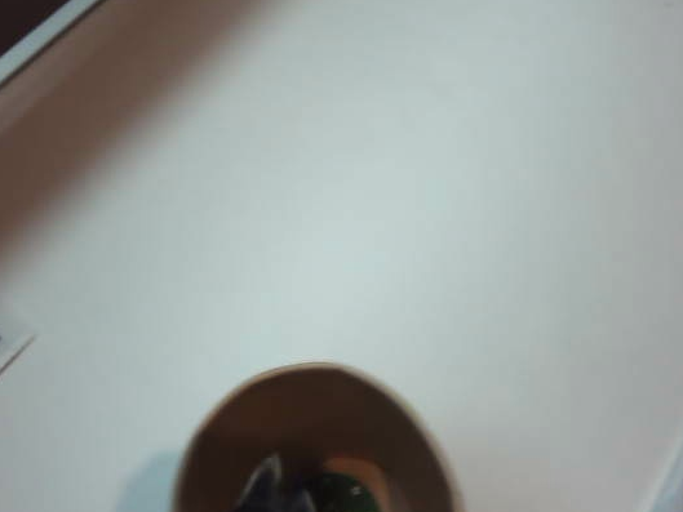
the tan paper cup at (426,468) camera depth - 168 mm.
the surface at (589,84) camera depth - 324 mm.
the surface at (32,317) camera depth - 289 mm.
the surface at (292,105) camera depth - 338 mm.
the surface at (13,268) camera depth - 303 mm.
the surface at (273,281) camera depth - 285 mm.
